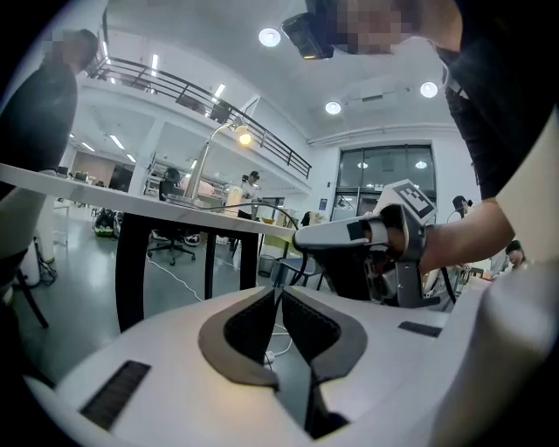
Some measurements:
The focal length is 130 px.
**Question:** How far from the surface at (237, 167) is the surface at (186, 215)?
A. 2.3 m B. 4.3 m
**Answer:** B

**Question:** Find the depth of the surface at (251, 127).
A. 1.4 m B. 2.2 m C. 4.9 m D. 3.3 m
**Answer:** D

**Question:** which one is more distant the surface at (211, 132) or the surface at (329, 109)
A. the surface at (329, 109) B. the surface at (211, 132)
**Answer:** A

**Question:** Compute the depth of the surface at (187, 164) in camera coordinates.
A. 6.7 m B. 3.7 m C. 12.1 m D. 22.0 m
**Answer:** B

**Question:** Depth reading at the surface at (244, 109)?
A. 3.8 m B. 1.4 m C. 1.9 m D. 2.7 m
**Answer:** A

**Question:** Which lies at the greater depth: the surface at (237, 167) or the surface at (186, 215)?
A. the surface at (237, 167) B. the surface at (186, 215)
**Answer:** A

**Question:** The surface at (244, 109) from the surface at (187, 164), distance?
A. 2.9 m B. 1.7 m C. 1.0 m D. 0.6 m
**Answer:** A

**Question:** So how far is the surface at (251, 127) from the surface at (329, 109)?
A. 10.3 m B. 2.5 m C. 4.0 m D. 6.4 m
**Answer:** B

